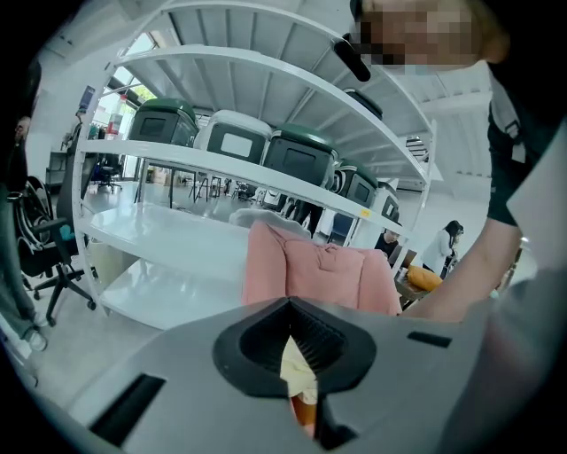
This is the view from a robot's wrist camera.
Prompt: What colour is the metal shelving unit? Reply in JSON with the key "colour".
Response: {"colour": "white"}

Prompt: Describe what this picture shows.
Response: A fisheye view of a bright indoor workspace shows shelves holding several bins, a pink cushioned item in front of them, a person leaning in on the right, and other people and office chairs in the background.

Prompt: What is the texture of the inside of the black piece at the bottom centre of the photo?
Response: It has a ribbed texture with narrow ridges.

Prompt: distance camera the seat at (328, 276)
(in inches) Roughly is fine.
Response: 17

